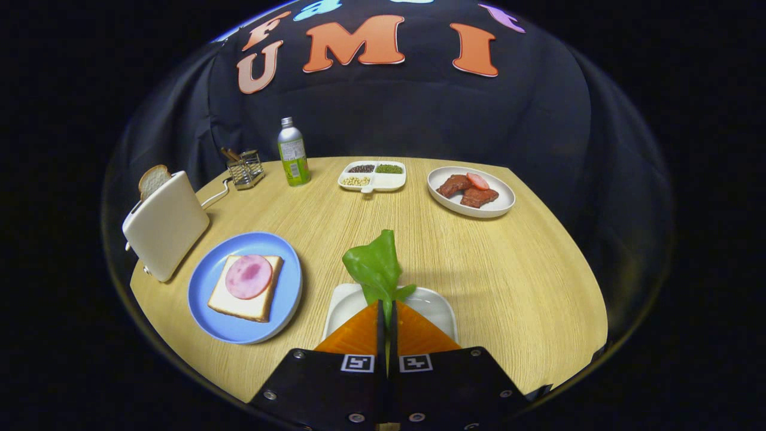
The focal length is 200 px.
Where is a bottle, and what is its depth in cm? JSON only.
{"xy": [291, 138], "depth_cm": 37.6}
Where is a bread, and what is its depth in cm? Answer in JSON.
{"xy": [246, 309], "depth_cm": 16.9}
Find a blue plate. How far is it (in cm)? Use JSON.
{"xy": [254, 331], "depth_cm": 15.5}
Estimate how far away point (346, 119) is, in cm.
60.5
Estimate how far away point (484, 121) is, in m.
0.534
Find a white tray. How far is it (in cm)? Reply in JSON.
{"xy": [384, 181], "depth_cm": 44.6}
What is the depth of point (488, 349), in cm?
15.1
